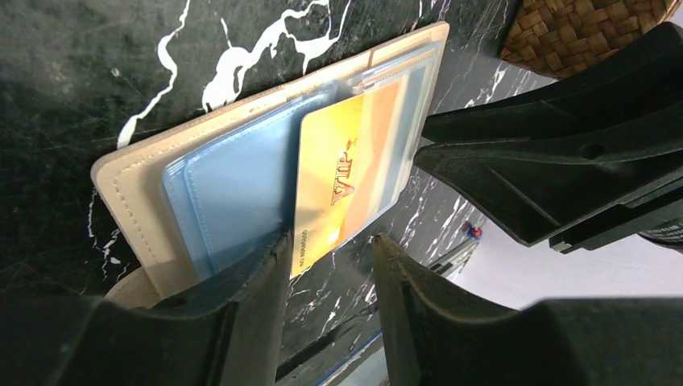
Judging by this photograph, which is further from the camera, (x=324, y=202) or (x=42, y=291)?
(x=324, y=202)

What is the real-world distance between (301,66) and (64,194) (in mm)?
76

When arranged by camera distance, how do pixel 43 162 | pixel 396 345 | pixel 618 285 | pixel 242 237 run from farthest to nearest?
pixel 618 285 > pixel 242 237 > pixel 396 345 > pixel 43 162

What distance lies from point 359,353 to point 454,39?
38.6 cm

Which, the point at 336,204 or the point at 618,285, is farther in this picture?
the point at 618,285

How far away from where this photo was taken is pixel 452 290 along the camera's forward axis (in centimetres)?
8.4

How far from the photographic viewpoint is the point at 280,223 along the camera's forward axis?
0.138m

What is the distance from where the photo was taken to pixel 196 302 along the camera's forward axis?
7.3 centimetres

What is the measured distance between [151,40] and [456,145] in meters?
0.154

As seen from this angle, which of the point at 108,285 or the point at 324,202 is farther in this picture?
the point at 324,202

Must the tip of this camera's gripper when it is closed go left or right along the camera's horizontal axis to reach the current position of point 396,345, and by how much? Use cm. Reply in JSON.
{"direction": "right", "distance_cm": 1.9}

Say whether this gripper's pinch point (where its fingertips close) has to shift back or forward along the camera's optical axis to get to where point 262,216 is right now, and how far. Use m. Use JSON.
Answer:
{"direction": "back", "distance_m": 0.022}

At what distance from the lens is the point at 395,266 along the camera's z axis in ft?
0.334

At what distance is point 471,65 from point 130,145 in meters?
0.214

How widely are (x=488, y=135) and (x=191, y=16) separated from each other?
15.5 centimetres

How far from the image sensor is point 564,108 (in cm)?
17.2

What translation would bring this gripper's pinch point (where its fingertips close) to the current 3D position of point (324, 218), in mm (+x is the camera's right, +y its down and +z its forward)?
(-3, -8, 8)

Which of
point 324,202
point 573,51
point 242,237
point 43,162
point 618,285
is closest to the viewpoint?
point 43,162

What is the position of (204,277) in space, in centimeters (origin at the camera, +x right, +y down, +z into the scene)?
(-4.5, 2.8, 11.9)

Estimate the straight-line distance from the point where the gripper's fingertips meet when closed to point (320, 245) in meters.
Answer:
0.022

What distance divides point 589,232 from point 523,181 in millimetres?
42

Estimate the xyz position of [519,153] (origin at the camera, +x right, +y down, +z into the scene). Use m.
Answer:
(0.091, -0.021, 0.171)

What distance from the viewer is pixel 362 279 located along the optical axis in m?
0.291

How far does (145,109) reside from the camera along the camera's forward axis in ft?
0.274

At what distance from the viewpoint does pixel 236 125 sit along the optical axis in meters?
0.103

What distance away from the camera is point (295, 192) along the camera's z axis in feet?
0.442

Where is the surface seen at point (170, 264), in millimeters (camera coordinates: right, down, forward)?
(-52, 22, 110)
